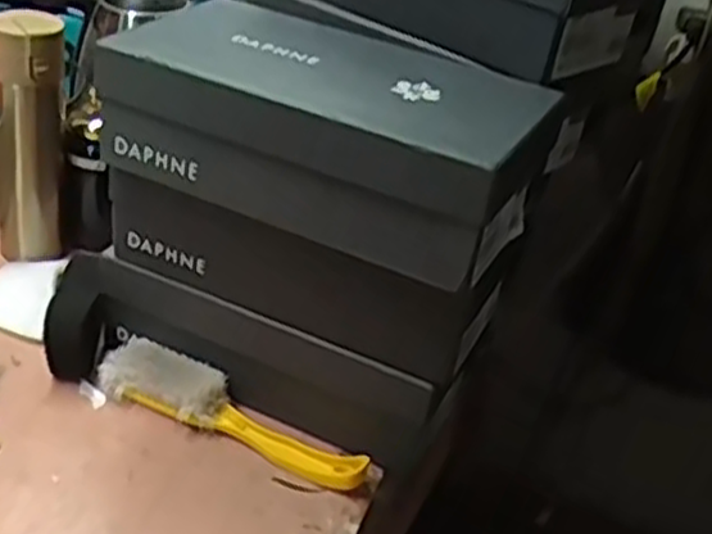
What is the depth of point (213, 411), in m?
0.721
